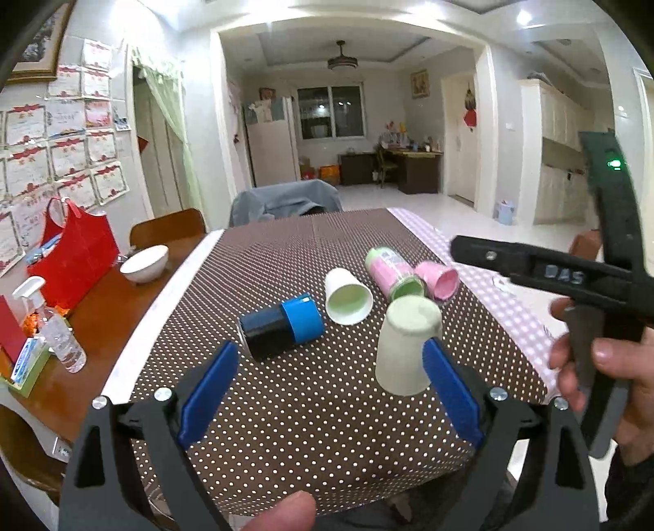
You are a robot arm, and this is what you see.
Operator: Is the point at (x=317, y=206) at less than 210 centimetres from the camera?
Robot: yep
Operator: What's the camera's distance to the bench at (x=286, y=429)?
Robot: 24 centimetres
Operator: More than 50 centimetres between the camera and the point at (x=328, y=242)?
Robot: yep
